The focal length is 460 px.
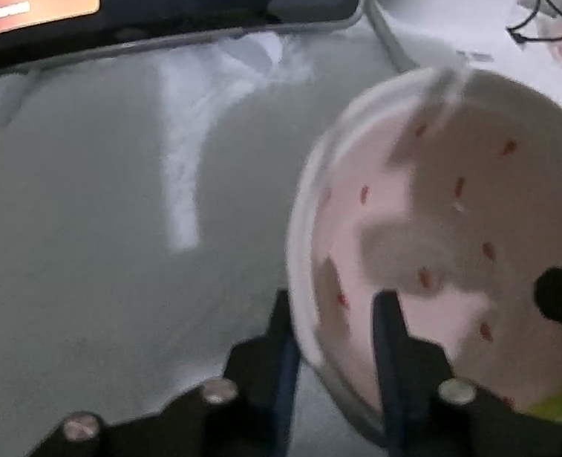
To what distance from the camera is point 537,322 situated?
5.64 inches

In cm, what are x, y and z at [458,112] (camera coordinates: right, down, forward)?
(6.2, -4.1, 14.8)

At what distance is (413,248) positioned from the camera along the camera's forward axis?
0.542ft

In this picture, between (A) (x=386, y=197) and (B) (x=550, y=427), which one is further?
(A) (x=386, y=197)

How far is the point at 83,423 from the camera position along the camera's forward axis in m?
0.072

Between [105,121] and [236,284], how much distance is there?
0.315ft

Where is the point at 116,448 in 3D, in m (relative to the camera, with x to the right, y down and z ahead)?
(-0.031, 0.040, 0.073)

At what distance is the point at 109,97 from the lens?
0.649 ft

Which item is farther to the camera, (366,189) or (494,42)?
(494,42)

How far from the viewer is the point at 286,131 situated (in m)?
0.204

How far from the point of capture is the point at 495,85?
0.450 feet

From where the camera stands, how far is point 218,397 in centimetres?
7.9

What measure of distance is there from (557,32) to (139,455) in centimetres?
38.3

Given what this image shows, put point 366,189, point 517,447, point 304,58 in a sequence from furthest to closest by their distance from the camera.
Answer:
1. point 304,58
2. point 366,189
3. point 517,447

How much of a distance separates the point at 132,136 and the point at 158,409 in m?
0.114

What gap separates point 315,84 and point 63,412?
0.187 m

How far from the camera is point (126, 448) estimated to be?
0.073 m

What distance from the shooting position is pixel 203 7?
0.202 m

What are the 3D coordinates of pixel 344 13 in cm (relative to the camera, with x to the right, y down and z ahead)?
(3.3, -11.8, 23.0)

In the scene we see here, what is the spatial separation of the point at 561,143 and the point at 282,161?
0.374ft

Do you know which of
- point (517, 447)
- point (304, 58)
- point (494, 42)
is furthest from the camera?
point (494, 42)

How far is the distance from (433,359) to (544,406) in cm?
6.2
